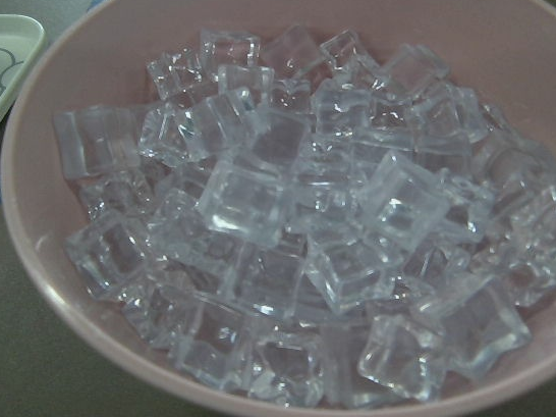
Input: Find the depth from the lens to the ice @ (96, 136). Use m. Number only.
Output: 0.180
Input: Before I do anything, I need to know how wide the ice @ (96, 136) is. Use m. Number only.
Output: 0.031
